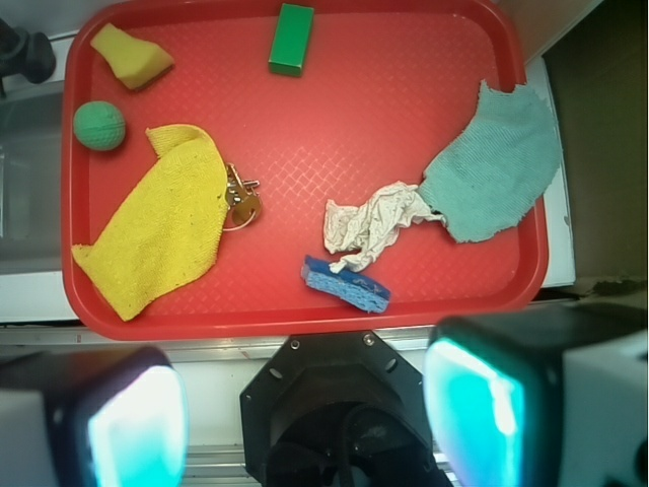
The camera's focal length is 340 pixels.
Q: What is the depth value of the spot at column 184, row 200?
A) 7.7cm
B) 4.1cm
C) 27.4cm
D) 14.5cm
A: C) 27.4cm
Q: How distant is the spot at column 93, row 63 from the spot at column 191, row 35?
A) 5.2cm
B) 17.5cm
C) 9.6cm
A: C) 9.6cm
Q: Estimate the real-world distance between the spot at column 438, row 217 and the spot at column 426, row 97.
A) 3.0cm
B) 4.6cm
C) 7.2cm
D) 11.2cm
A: D) 11.2cm
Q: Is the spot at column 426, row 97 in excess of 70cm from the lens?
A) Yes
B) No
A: B) No
